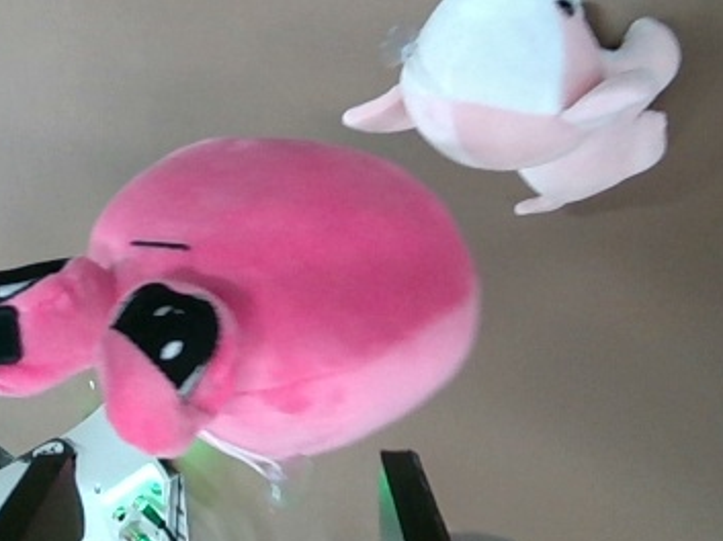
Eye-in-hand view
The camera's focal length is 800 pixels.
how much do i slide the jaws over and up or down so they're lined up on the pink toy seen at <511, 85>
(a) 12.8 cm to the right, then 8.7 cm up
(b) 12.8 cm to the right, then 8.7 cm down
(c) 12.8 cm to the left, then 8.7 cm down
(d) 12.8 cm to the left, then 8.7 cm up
a
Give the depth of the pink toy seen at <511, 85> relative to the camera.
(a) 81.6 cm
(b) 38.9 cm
b
